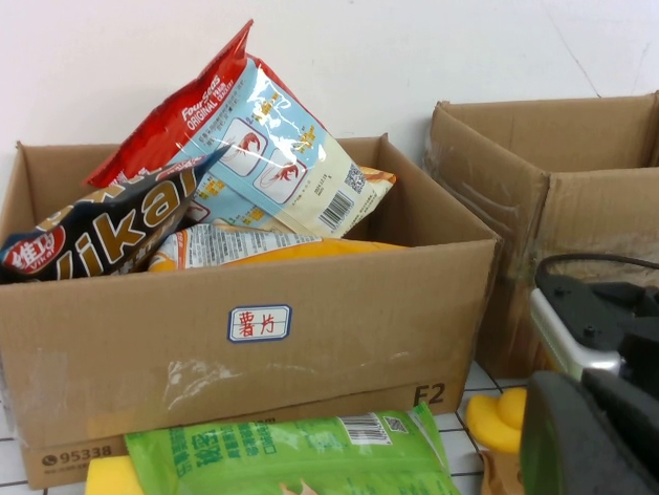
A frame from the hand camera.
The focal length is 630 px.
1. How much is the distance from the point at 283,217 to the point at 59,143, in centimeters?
19.7cm.
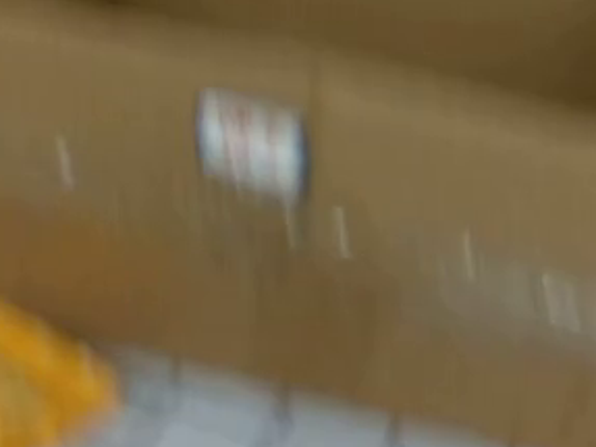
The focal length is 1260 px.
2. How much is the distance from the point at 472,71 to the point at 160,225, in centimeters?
18.9cm.
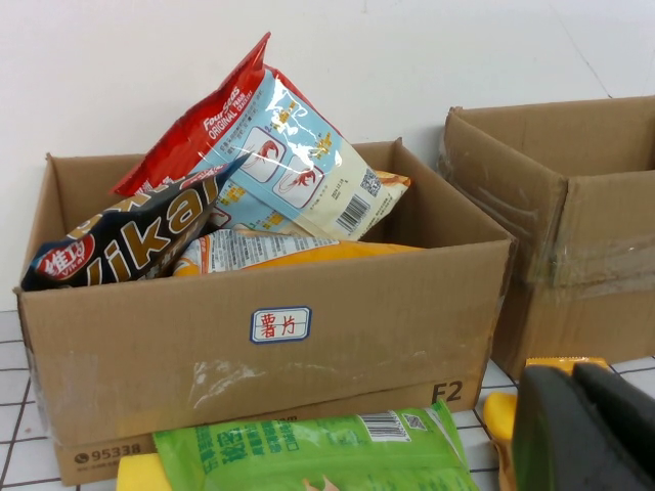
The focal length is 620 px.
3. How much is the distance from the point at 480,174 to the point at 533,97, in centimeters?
14.6cm.
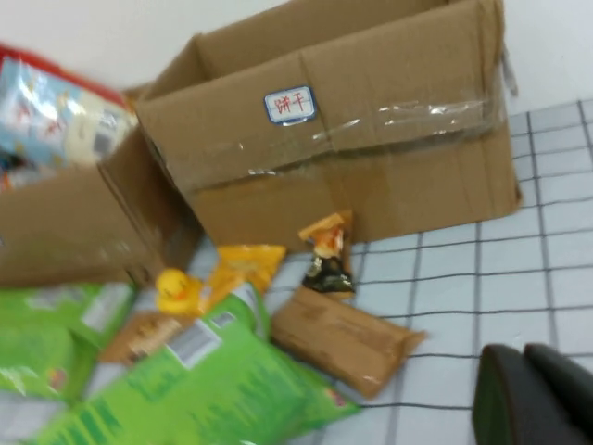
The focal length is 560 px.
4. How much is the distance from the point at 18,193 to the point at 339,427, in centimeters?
32.9cm.
